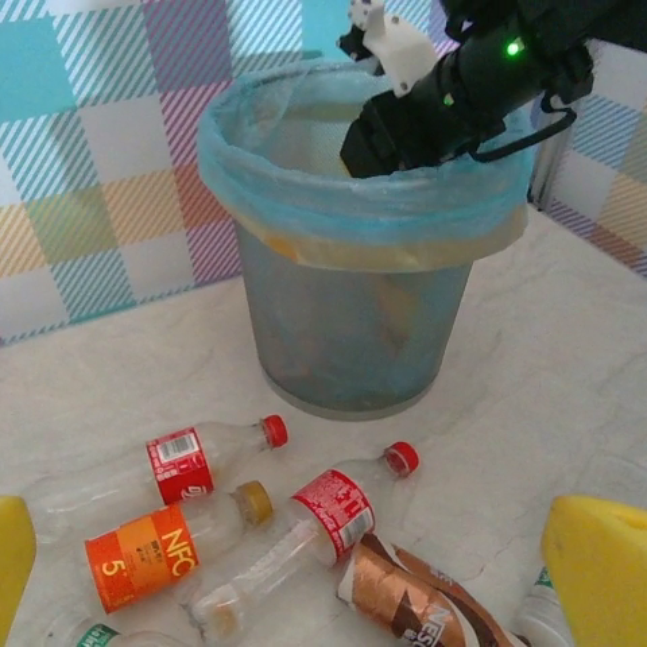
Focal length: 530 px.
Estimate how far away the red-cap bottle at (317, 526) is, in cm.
45.1
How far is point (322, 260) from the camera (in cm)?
38.2
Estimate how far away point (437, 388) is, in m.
0.582
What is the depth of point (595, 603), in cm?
7.9
